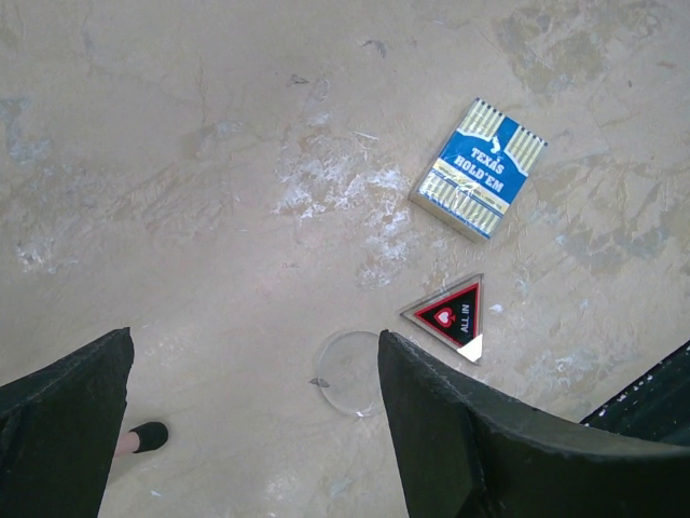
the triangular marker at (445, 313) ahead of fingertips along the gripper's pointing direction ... 12.5 centimetres
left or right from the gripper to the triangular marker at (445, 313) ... Right
